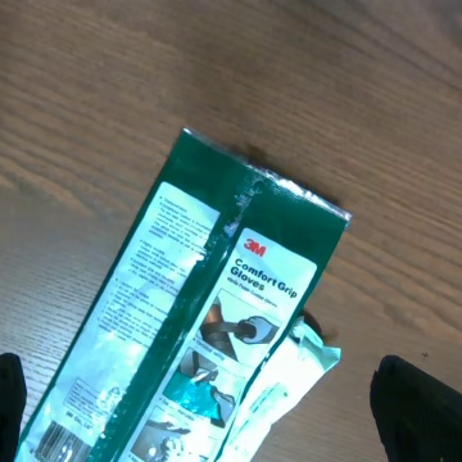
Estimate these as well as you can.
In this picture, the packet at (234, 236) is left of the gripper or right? To center on the packet at (234, 236), the arm must translate right.
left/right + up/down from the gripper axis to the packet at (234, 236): The alignment correction needed for the packet at (234, 236) in the tool frame is 0.028 metres right and 0.063 metres down.
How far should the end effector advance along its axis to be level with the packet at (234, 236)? The along-axis distance from the fingertips to the packet at (234, 236) works out to 0.196 metres.
